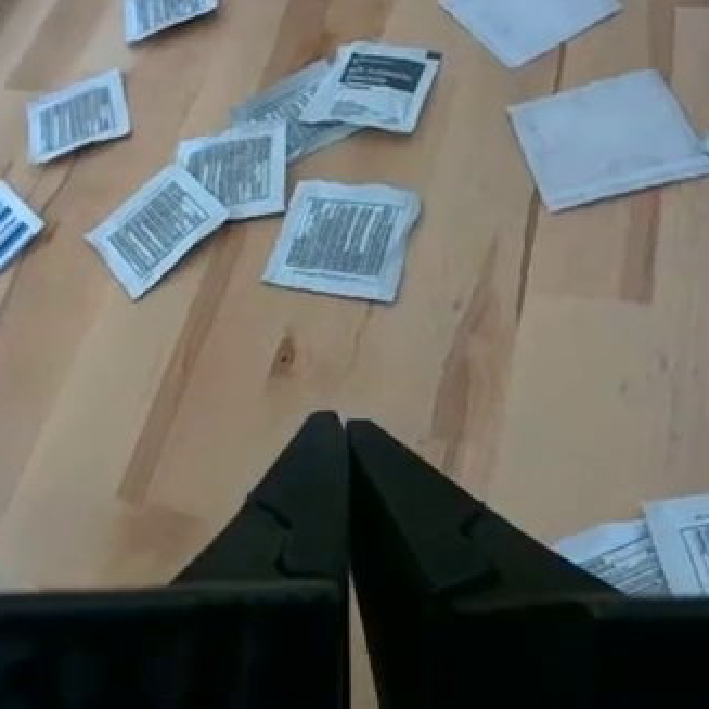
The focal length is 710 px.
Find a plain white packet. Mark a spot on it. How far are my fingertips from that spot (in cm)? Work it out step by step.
Where the fingertips would meet: at (353, 448), depth ~ 11.0 cm
Plain white packet: at (608, 137), depth ~ 28.4 cm
Forward = object depth - fingertip depth = 28.4 - 11.0 = 17.4 cm
Right of the fingertips ~ 12.0 cm
Down from the fingertips ~ -9.5 cm
Straight-line distance = sqrt(forward**2 + right**2 + down**2) = sqrt(17.4**2 + 12.0**2 + (-9.5)**2) = 23.2 cm
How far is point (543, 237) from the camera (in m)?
0.270
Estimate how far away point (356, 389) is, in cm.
25.9
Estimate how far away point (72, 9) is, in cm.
42.8
